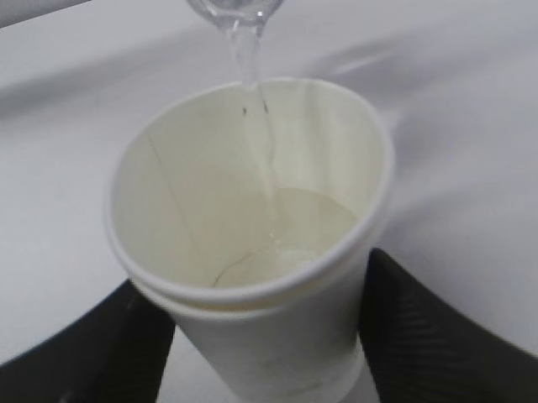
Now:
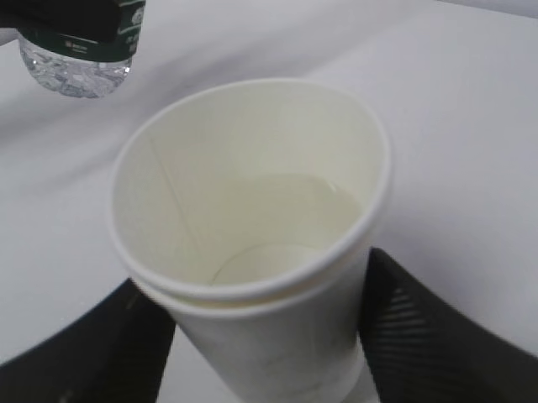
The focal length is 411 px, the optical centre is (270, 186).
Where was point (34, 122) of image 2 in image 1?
[183, 63]
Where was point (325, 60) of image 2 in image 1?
[511, 45]
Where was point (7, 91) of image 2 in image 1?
[157, 28]
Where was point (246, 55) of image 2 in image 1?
[411, 27]
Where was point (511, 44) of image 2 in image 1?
out of view
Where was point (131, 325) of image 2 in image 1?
on the gripper
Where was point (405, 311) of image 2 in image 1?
on the gripper
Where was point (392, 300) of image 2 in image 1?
on the gripper
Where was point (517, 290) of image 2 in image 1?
out of view
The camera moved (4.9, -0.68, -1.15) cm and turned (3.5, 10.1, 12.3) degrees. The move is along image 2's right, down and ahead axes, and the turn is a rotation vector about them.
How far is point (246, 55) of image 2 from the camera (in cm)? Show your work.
In image 1: (411, 27)
Lens distortion: small
Without the rotation = (411, 27) rotated by (-3.5, -10.1, -12.3) degrees = (300, 43)
Shift in x = 300 − 246 = 54 px
Pixels from centre = 300 − 270 = 30 px
Depth = (focal length × move right − pixels from centre × move ahead) ÷ shift = (411 × 4.9 − 30 × (-1.15)) ÷ 54 = (2013.9 − (-34.5)) ÷ 54 = 2048.4 ÷ 54 = 37.9 cm
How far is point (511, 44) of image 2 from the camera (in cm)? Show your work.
In image 1: out of view, so can't triangulate
Estimated depth ≈ 29.5 cm
